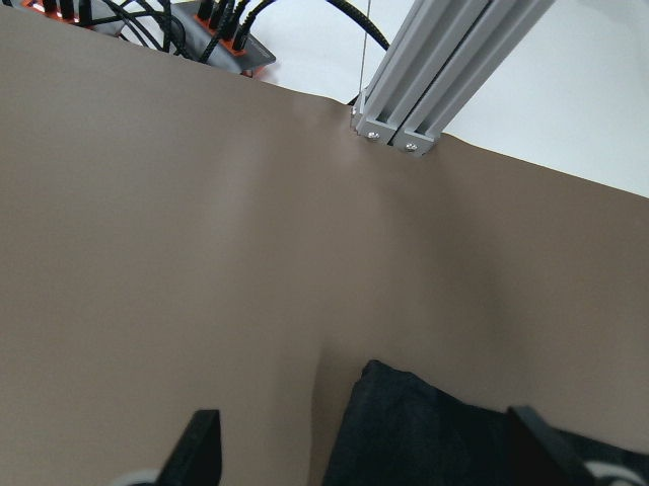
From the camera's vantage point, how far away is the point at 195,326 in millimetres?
290

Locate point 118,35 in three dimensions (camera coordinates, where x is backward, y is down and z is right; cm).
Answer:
(-41.4, -18.5, -18.2)

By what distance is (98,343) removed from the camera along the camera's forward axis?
10.62 inches

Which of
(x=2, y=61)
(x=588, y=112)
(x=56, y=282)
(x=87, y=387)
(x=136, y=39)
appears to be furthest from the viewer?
(x=588, y=112)

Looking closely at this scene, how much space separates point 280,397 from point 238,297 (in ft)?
0.23

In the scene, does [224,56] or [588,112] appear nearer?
[224,56]

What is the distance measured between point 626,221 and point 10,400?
492 millimetres

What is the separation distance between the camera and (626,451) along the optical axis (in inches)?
13.39

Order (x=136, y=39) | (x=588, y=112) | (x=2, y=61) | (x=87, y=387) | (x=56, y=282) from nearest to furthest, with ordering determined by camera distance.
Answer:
(x=87, y=387)
(x=56, y=282)
(x=2, y=61)
(x=136, y=39)
(x=588, y=112)

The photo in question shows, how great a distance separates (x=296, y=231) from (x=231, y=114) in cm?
10.7

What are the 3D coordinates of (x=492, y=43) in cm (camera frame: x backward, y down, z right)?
(-30.0, -12.9, 10.7)

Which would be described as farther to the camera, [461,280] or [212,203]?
[461,280]

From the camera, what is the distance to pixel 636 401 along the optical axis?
1.189ft

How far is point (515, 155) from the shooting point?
20.98 inches

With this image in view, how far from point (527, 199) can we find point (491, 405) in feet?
0.61

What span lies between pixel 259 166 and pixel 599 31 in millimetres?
655

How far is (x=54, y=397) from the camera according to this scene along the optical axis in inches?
9.87

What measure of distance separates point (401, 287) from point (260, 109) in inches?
6.96

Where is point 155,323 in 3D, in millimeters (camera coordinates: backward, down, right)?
(-284, 47, -102)

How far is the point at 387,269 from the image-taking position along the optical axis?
34.9 centimetres

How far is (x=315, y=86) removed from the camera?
0.51 metres

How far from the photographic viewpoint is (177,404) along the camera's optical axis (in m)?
0.27

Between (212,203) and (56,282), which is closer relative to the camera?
(56,282)
